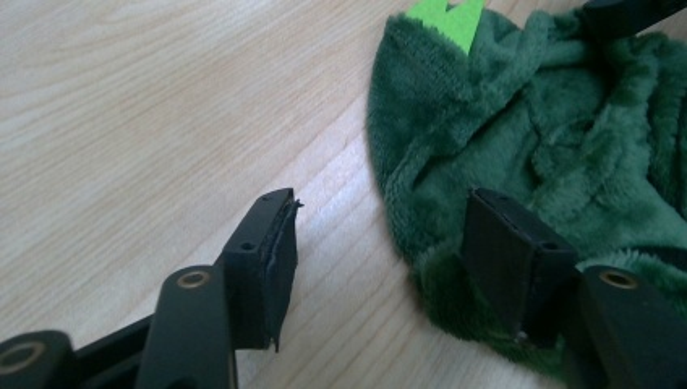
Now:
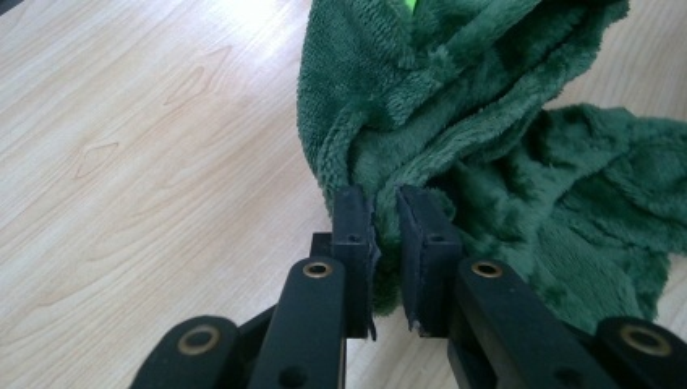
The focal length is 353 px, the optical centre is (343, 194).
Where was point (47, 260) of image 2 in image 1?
out of view
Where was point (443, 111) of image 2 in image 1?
moved
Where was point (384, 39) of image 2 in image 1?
moved
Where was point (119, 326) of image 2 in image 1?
[20, 190]
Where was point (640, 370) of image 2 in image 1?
on the gripper
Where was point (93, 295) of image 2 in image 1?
out of view
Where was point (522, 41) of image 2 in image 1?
moved
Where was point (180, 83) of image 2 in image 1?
out of view
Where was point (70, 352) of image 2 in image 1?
out of view
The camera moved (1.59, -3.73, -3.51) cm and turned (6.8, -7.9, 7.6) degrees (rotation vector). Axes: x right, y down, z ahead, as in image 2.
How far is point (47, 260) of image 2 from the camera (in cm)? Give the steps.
In image 1: out of view, so can't triangulate
Depth: about 19.0 cm
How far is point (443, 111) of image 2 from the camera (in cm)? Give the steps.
In image 1: it moved, so can't triangulate
Depth: about 10.6 cm
